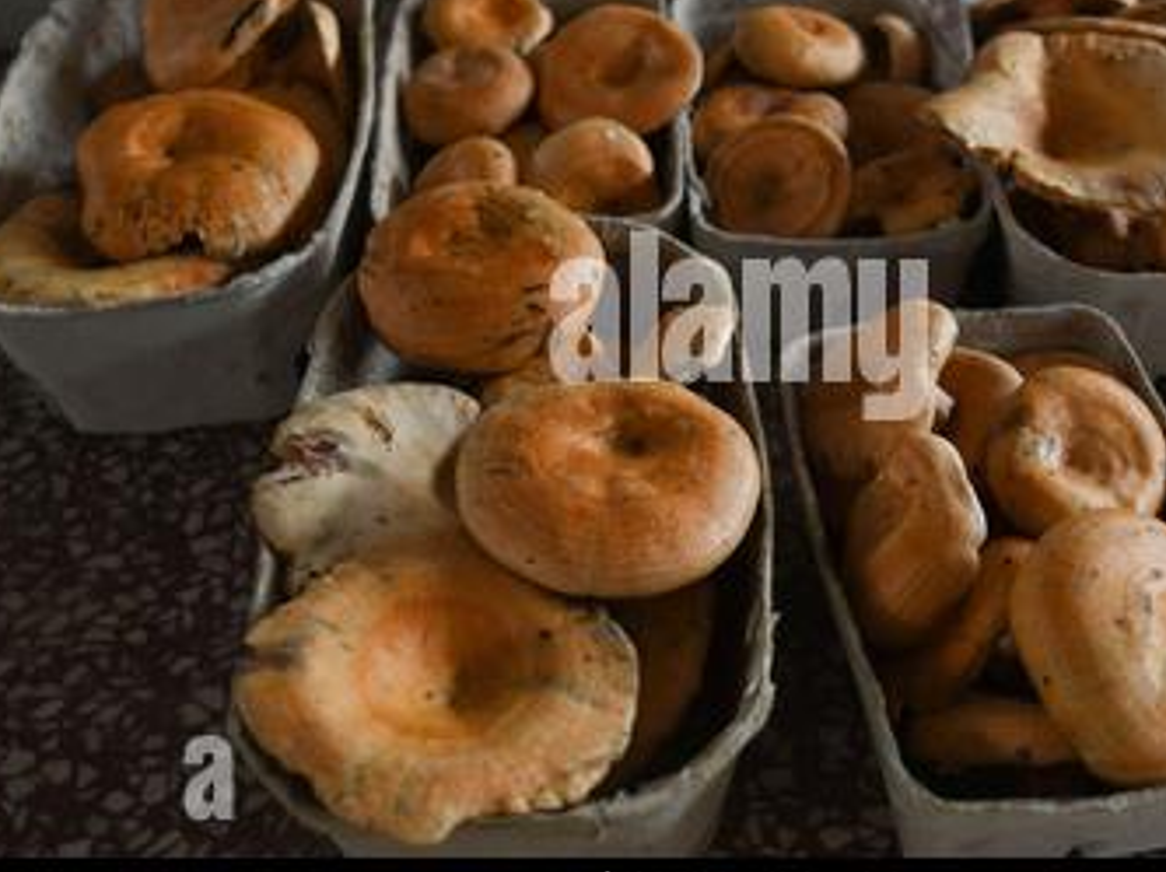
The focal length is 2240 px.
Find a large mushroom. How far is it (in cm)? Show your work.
Pixel: (439, 691)
Edge pixels: (236, 677), (632, 705)
Size in the image = sqrt((632 - 236)^2 + (705 - 677)^2) = 397 px
Real size: about 10.2 cm
Depth = focal length * real size / size in the image = 2240 * 10.2 / 397 = 57.6 cm
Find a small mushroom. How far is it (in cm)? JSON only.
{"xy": [1080, 120], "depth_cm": 78.9}
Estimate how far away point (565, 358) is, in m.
0.675
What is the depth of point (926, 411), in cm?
66.5
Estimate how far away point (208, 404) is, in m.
0.765
